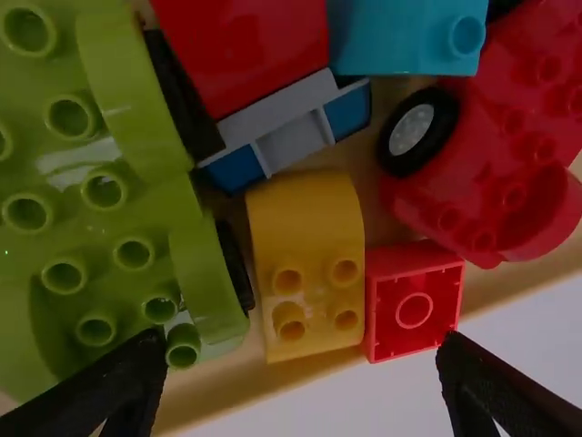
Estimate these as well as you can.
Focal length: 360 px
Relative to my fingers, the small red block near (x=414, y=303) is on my right.
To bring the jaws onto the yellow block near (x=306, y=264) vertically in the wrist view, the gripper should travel eighteen millimetres up.
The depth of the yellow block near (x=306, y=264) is one hundred one millimetres.
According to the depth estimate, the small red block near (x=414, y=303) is one hundred seventeen millimetres from the camera.
